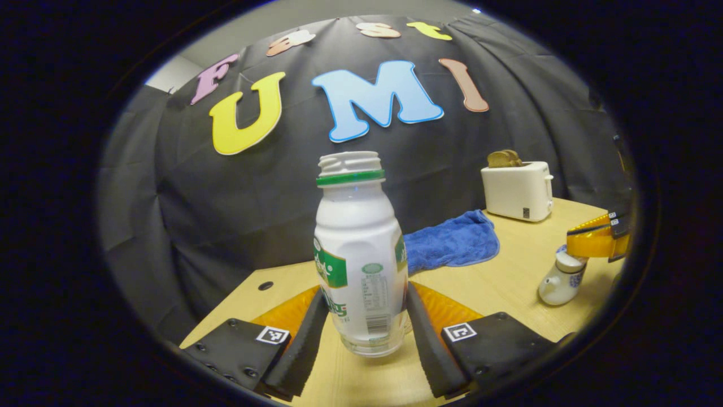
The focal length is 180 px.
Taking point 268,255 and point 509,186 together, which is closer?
point 509,186

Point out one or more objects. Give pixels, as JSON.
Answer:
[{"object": "water bottle", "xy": [360, 254]}, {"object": "small white teapot", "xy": [559, 280]}, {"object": "table", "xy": [508, 282]}]

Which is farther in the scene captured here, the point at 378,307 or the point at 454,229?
the point at 454,229

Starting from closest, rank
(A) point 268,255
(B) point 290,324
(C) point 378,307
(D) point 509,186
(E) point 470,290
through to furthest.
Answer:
(B) point 290,324
(C) point 378,307
(E) point 470,290
(D) point 509,186
(A) point 268,255

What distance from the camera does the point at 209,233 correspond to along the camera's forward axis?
53.2 cm

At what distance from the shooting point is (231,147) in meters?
0.48

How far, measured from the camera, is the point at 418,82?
1.416 ft

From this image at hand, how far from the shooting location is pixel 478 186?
0.48m

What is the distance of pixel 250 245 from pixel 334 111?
57.9cm

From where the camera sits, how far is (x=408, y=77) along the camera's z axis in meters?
0.43

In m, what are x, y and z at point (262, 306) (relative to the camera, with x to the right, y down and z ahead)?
(-0.232, 0.269, 0.318)

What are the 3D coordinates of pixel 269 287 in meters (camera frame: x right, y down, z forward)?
(-0.258, 0.258, 0.413)

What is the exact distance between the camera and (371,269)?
90mm

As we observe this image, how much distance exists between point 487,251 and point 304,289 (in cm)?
42.0

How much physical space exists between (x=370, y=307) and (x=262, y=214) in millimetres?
537

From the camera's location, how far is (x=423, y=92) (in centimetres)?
43.8

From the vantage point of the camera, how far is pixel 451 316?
0.08 metres

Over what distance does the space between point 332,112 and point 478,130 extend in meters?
0.47
